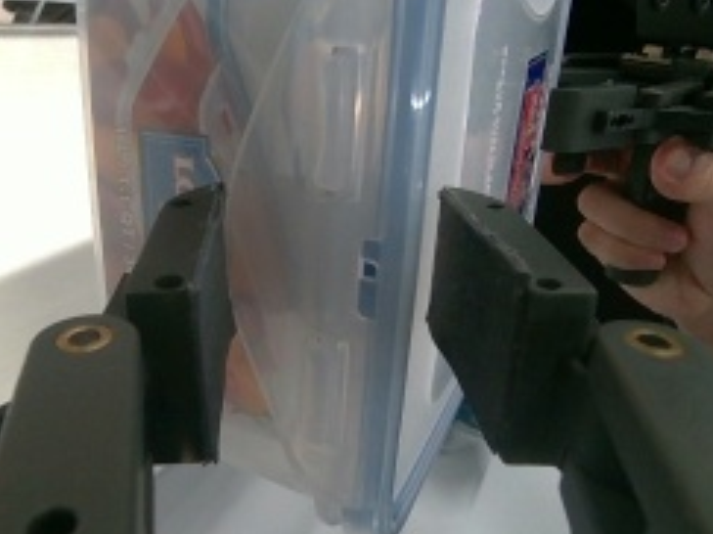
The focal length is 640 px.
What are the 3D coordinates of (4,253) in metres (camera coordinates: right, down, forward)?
(-0.220, -0.008, 0.377)

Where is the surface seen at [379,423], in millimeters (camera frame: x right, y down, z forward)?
(5, 33, 136)

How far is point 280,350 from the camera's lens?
0.473 ft

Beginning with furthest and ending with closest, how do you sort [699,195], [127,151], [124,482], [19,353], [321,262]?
[19,353] > [699,195] > [127,151] > [321,262] > [124,482]

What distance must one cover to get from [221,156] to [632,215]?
0.236 m

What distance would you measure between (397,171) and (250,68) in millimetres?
38

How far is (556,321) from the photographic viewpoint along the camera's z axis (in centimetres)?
8.3

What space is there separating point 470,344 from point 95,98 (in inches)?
4.43

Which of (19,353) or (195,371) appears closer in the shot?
(195,371)

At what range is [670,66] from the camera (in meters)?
0.296

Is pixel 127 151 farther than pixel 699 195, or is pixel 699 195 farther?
pixel 699 195

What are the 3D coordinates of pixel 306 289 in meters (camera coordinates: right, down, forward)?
(-0.010, 0.004, 0.130)

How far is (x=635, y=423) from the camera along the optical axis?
0.066 meters

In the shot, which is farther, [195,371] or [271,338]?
[271,338]

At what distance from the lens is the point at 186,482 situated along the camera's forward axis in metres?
0.384

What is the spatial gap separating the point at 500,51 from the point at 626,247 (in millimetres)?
183

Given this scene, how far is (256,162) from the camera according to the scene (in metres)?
0.129

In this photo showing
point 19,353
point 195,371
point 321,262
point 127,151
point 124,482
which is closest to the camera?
point 124,482

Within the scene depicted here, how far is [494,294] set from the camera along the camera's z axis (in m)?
0.091

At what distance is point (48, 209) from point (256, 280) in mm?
347

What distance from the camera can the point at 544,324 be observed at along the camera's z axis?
0.271 feet

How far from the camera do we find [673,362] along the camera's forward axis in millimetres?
75
